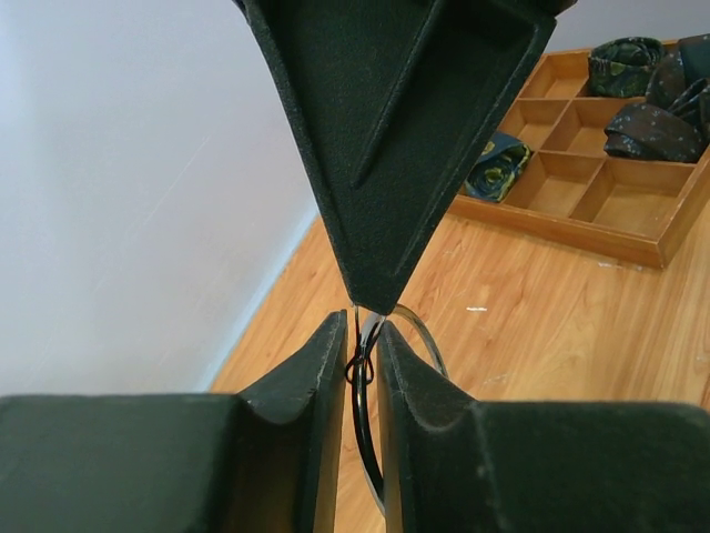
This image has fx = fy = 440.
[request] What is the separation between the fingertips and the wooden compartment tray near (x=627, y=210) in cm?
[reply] The gap from the gripper tips to the wooden compartment tray is around 43 centimeters.
